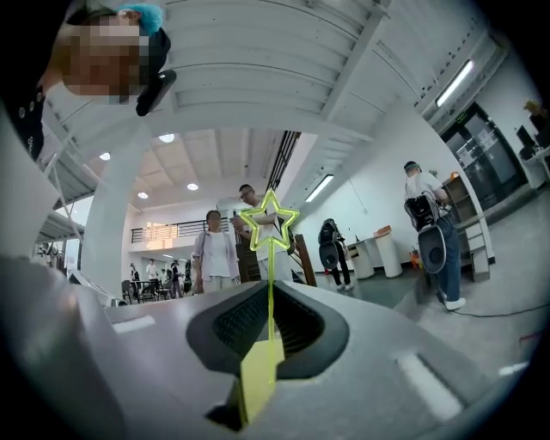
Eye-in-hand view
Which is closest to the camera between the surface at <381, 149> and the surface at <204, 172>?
the surface at <381, 149>

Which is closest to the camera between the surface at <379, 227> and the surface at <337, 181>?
the surface at <379, 227>

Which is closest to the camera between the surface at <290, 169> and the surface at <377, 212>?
the surface at <377, 212>

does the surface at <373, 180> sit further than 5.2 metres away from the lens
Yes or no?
no

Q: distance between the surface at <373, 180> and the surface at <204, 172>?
about 7.60 metres

